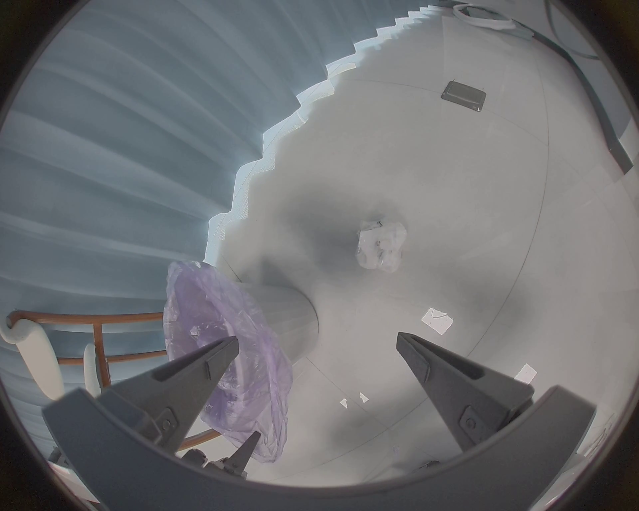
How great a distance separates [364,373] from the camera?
0.992 ft

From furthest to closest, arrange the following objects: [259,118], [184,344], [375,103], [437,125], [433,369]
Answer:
[259,118], [375,103], [437,125], [184,344], [433,369]

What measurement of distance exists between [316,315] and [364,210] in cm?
25.3

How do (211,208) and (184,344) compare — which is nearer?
(184,344)

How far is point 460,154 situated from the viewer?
0.872 ft

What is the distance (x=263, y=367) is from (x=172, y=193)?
531 mm

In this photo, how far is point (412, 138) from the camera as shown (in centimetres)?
31.9

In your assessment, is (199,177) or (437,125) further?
(199,177)

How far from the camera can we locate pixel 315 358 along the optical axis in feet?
1.170

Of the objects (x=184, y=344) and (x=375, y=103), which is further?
(x=375, y=103)

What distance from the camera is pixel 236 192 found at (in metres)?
0.568

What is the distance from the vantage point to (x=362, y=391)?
29.6cm

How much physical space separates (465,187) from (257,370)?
44.2 centimetres

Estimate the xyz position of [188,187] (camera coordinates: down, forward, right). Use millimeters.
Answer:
(-190, 387, -360)

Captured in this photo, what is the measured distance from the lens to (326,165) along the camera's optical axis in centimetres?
41.6

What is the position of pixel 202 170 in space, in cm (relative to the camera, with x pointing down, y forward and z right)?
(-25.2, 41.8, -34.4)

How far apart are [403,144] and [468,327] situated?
0.399 meters

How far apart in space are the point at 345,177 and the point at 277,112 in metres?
0.375

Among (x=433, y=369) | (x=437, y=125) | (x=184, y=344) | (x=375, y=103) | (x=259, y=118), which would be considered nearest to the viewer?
(x=433, y=369)

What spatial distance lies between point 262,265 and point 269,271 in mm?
31

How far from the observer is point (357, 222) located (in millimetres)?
361

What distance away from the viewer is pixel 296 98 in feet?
1.482

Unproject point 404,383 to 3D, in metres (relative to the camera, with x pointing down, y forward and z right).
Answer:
(0.245, 0.263, 0.165)
